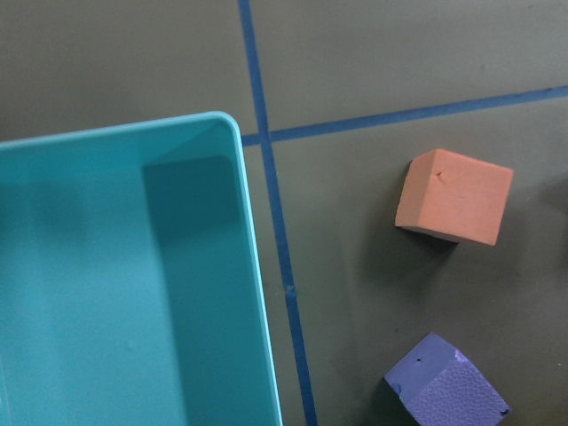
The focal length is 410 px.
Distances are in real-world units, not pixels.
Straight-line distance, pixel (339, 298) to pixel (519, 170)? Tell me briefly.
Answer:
Approximately 20.3 centimetres.
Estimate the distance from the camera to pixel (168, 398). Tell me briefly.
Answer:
It's roughly 36.0 centimetres from the lens.
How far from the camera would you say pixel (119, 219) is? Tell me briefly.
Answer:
Its depth is about 35.7 centimetres.
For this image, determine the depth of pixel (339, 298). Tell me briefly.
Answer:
Looks like 37.0 centimetres.
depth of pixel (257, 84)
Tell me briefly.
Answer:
Its depth is about 36.6 centimetres.
